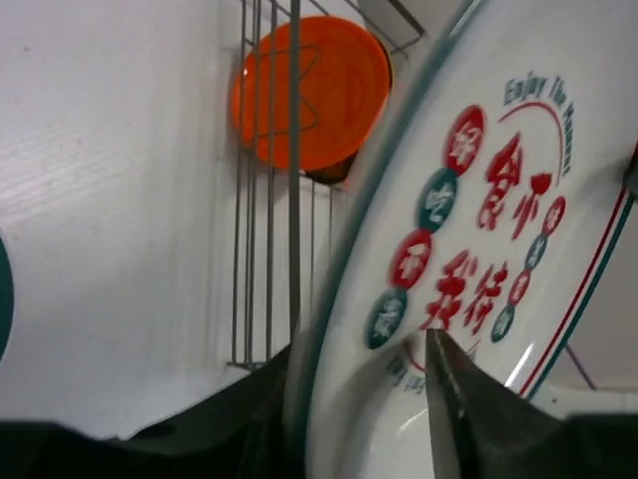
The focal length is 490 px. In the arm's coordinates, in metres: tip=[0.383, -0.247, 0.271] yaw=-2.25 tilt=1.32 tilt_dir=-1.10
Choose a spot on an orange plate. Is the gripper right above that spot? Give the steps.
Orange plate: at (311, 93)
Going straight down, the gripper lands at: (6, 361)
Gap right in the picture ≈ 0.168 m
Gap up in the picture ≈ 0.237 m
Picture right, in the arm's axes = (cos(yaw), sin(yaw)) = (cos(-2.25), sin(-2.25)) = (-0.628, -0.778)
Picture up, in the arm's axes = (-sin(yaw), cos(yaw)) = (0.778, -0.628)
Move = gap right × picture right + gap up × picture up = 0.168 × (-0.628, -0.778) + 0.237 × (0.778, -0.628) = (0.079, -0.280) m
New position = tip + move = (0.383, -0.247) + (0.079, -0.280) = (0.462, -0.527) m
Length of the move = √(0.079² + (-0.280)²) = 0.291 m
Lined up (within 0.02 m)? 0.291 ≥ 0.02, so no
